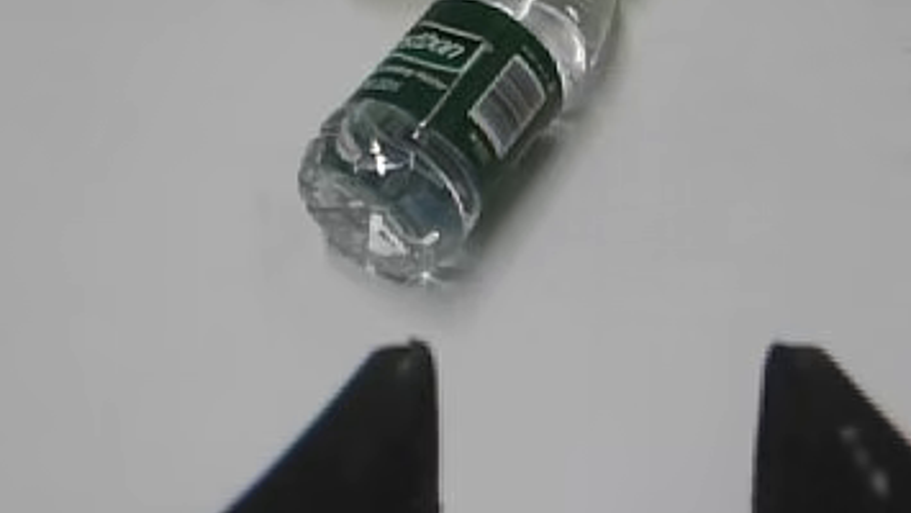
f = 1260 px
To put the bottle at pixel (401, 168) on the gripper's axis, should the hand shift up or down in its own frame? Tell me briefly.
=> Move down.
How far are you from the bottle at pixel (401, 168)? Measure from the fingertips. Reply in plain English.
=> Straight-line range from the fingertips to the bottle at pixel (401, 168): 26.5 centimeters.
